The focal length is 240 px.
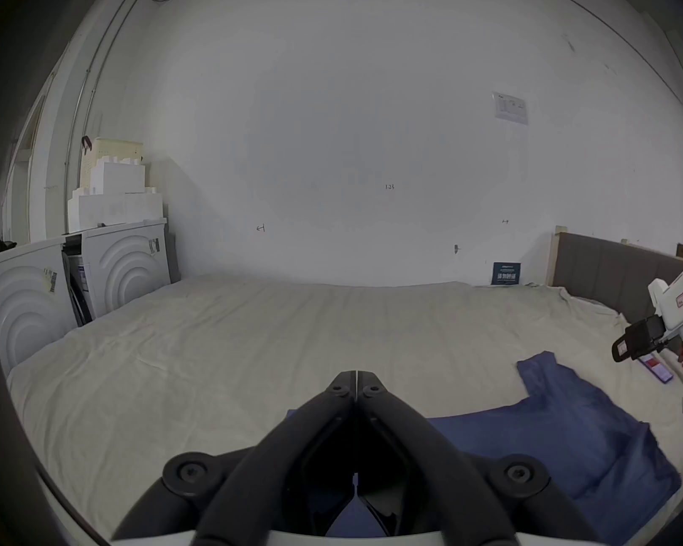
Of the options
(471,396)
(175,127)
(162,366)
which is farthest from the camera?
(175,127)

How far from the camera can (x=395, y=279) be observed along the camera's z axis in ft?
3.74

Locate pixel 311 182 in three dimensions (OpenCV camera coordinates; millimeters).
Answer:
(-145, -433, 1089)

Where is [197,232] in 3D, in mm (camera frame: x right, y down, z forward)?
(-847, -233, 1232)

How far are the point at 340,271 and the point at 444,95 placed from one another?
1.05 m

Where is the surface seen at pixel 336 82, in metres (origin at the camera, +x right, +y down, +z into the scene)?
(-0.042, -0.949, 0.945)

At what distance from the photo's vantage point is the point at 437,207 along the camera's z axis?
1.04 meters

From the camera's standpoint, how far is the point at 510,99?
2.714ft

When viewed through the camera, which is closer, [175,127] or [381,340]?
[381,340]

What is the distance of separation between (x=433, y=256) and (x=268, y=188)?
0.88m

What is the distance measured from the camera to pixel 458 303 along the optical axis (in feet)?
2.69

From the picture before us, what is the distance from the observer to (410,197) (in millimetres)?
1045

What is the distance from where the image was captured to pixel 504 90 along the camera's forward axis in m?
0.82

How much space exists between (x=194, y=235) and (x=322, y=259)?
0.80m

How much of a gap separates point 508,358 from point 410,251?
2.360 feet

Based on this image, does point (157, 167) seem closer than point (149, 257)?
No

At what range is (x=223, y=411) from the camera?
346 millimetres

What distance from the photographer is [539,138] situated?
2.789ft

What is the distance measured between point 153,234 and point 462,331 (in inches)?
58.03

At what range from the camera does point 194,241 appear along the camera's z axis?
4.092 feet

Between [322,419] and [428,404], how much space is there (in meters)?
0.38

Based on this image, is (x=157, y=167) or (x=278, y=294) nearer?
(x=278, y=294)

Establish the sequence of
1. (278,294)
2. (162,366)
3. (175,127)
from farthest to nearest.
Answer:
(175,127) > (278,294) > (162,366)
